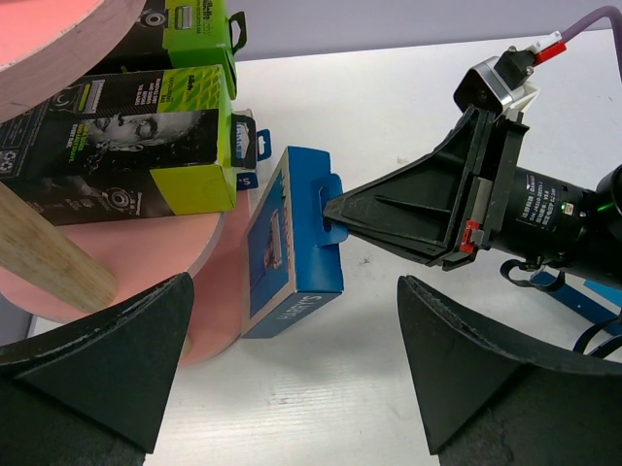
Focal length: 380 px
Q: Is the gripper pointing at the blue cardboard razor pack at 290,251 tightly enough, meaning within 2 inches? Write 1 for yes and 0 for no.
A: 0
Q: How deep is the blue cardboard razor pack at 290,251 relative to the fingertips, in the gripper's pointing direction?
A: 2.8 inches
